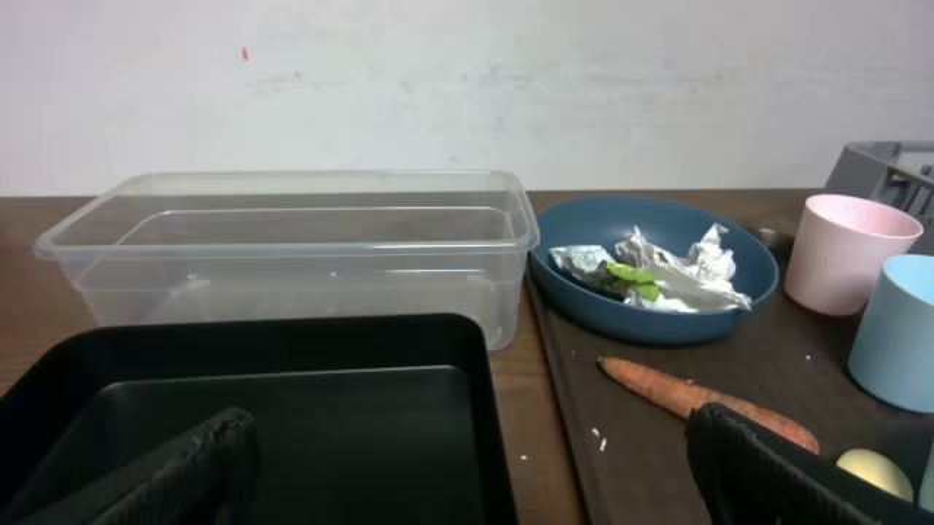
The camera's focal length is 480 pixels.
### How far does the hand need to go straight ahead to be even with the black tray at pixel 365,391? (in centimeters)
Approximately 17.8 centimetres.

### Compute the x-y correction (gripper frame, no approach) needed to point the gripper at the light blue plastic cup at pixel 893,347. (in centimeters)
You'd move 26.8 centimetres right and 10.6 centimetres down.

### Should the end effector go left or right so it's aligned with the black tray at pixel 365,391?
left

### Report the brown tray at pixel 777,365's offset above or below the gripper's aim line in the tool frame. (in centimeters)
It's 14.8 centimetres down in the gripper's frame.

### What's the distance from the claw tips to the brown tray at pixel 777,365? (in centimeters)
34.0 centimetres in a straight line.

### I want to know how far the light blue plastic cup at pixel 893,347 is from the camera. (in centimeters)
Depth: 29.6 centimetres.

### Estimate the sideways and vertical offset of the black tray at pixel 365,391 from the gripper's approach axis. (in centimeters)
Go 7.0 centimetres left and 14.6 centimetres down.

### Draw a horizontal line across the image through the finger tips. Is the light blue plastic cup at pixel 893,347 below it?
No.

